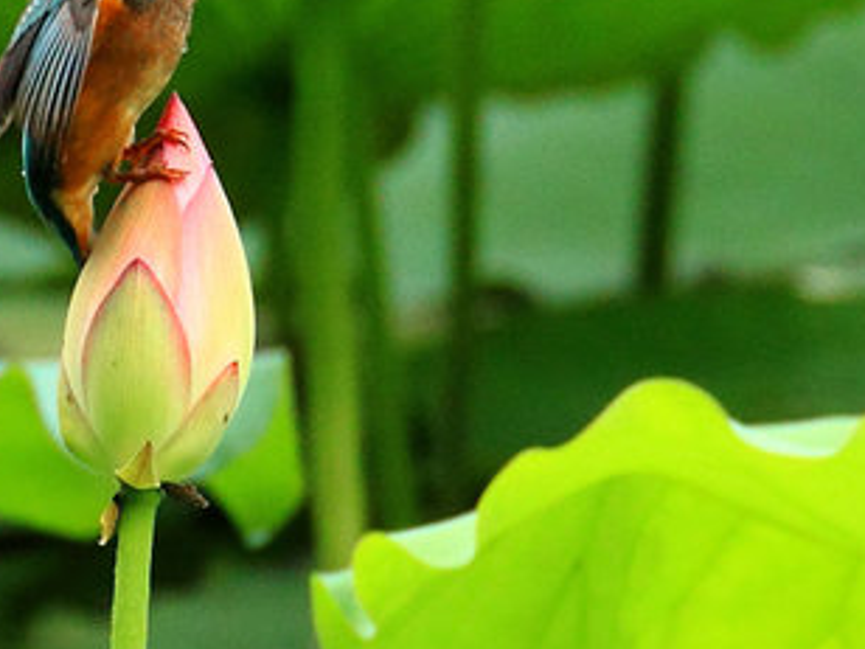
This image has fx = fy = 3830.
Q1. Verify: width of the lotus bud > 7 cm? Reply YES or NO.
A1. NO

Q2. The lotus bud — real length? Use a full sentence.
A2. Tip to tip, the lotus bud measures about 9.9 cm.

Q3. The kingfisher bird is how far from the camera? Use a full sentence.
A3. Looking through the camera, the kingfisher bird is about 97.5 cm away.

